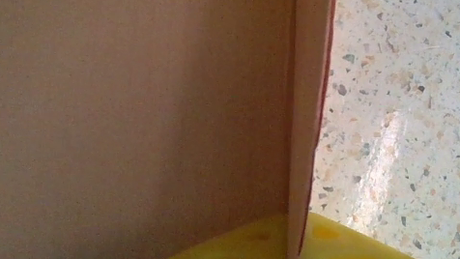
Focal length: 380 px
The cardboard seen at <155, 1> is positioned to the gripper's left.
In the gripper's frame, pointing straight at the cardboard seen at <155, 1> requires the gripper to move up.
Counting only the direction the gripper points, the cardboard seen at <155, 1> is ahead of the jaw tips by 2.8 cm.
